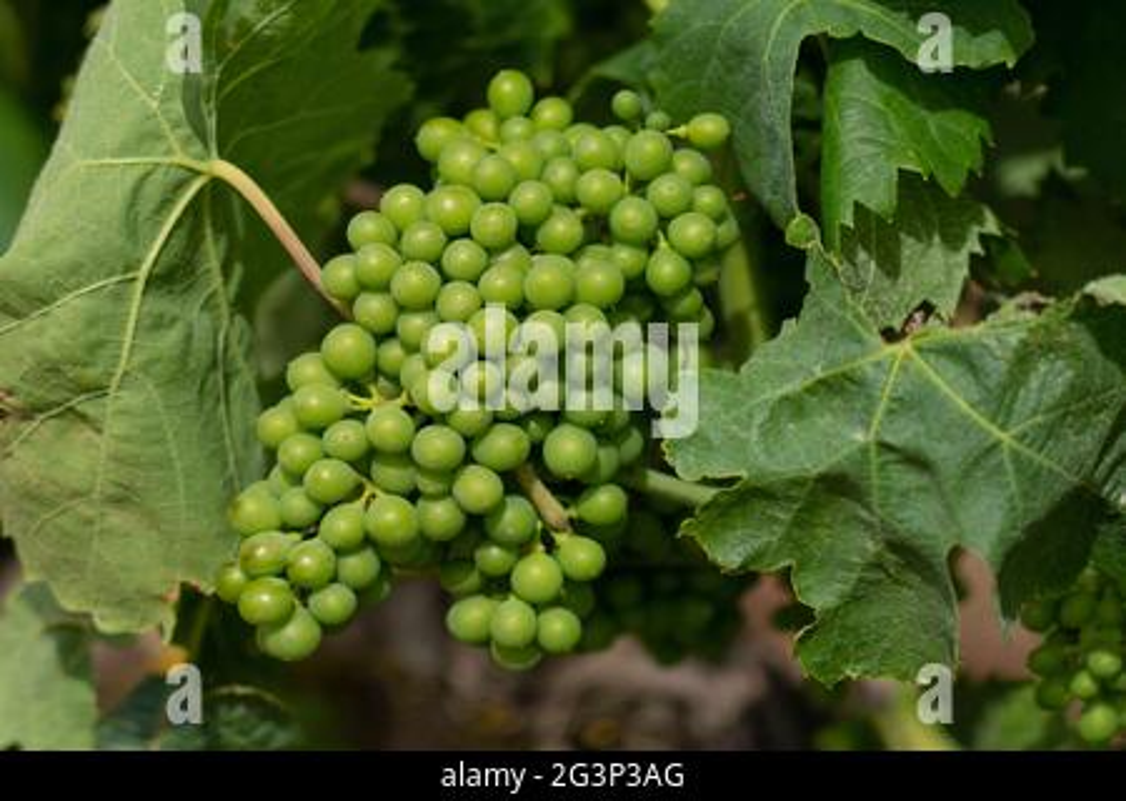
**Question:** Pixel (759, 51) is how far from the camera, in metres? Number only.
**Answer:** 0.668

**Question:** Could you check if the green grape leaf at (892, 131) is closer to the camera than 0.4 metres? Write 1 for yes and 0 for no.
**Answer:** 0

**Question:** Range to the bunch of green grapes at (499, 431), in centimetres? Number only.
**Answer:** 64.6

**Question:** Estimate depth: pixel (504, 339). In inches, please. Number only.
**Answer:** 25.2

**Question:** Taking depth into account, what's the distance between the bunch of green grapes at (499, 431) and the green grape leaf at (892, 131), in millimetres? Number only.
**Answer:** 120

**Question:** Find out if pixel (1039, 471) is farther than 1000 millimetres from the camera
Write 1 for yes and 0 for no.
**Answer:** 0

